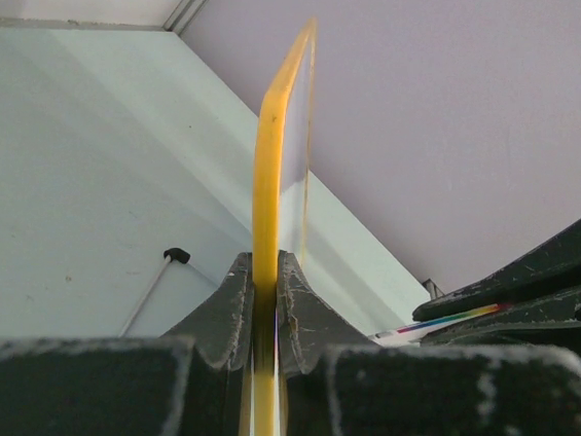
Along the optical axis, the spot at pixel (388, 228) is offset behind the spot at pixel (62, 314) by 62 cm.
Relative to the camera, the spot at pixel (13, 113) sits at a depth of 38 cm.
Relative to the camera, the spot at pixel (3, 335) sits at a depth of 26 cm.
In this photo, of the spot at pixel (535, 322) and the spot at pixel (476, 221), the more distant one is the spot at pixel (476, 221).
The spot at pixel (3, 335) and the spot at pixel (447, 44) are 77 cm apart.
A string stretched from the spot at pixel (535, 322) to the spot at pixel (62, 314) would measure 28 cm.
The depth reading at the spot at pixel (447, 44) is 77 cm.
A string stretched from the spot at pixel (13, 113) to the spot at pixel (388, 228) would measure 71 cm.
